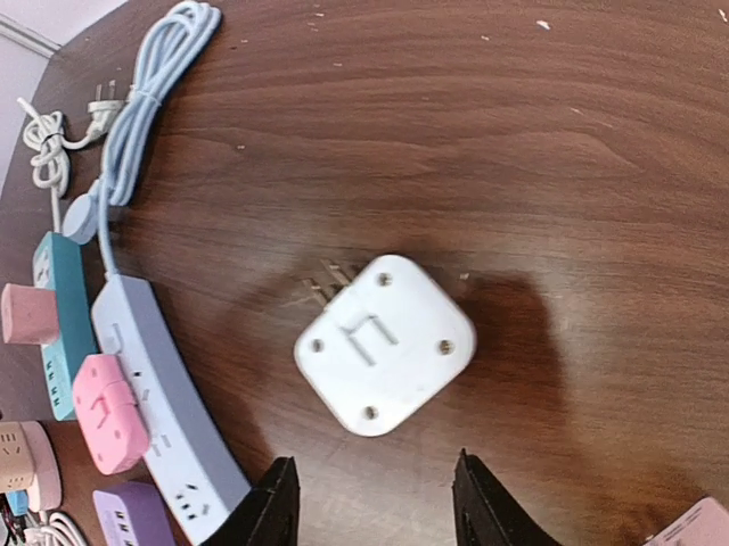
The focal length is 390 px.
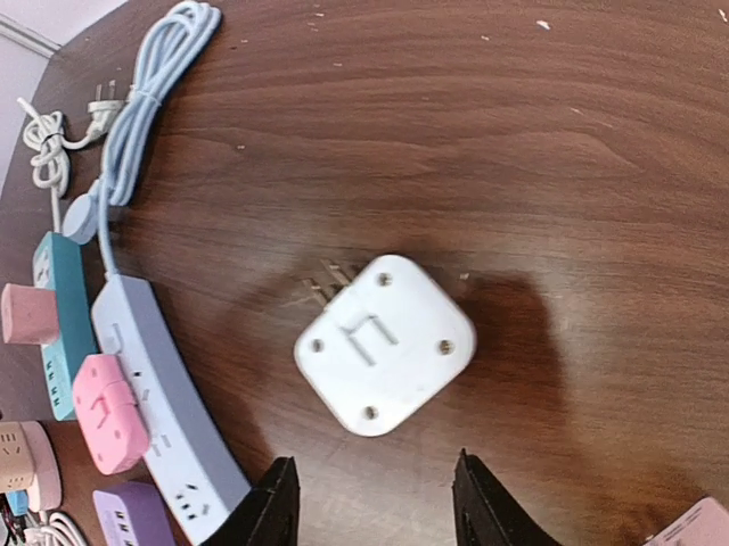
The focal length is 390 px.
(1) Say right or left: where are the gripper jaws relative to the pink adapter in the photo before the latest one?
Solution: Right
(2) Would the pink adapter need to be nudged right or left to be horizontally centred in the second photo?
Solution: Right
